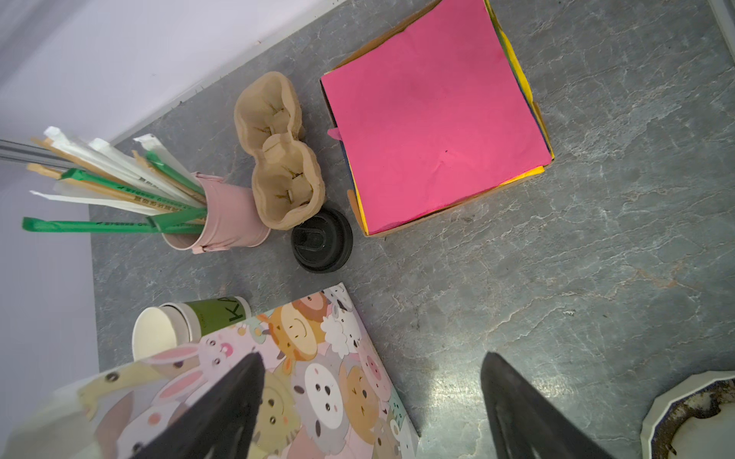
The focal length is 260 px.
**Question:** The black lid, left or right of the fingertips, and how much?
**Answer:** 2.6 inches to the left

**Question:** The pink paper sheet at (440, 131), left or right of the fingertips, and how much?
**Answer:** 3.0 inches to the right

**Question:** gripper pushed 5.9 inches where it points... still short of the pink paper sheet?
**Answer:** Yep

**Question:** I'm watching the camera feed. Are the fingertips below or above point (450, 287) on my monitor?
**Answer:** Below

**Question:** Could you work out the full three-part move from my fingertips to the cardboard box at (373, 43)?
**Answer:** 0.1 inches to the right, 5.1 inches up, 11.9 inches forward

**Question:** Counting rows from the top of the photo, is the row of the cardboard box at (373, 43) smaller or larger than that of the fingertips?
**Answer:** Smaller

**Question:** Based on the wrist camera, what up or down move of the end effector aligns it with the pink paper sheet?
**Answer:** 1.8 inches up

